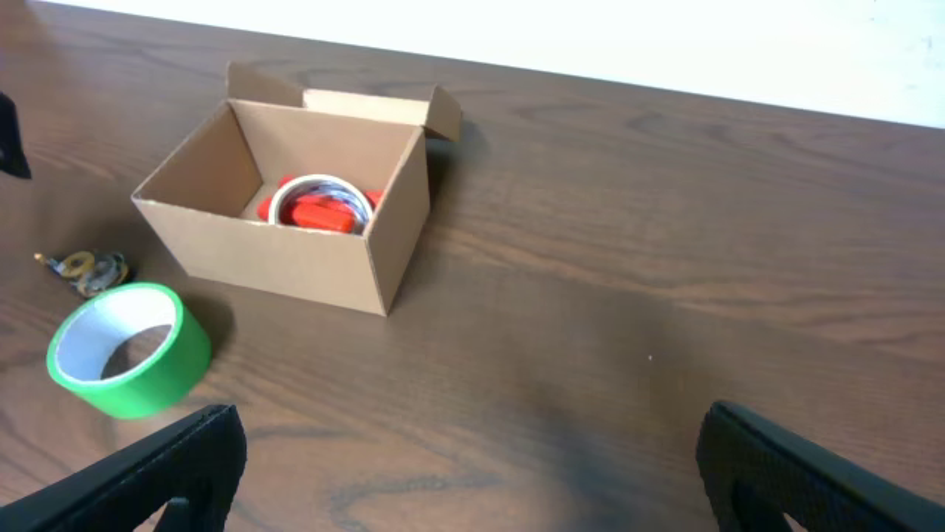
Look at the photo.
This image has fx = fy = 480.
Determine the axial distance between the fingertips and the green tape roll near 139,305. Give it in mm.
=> 254 millimetres.
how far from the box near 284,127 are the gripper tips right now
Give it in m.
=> 0.41 metres.
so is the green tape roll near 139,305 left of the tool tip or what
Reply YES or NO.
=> YES.
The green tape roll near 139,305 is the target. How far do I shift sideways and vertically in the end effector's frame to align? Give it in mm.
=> Left: 261 millimetres, down: 114 millimetres.
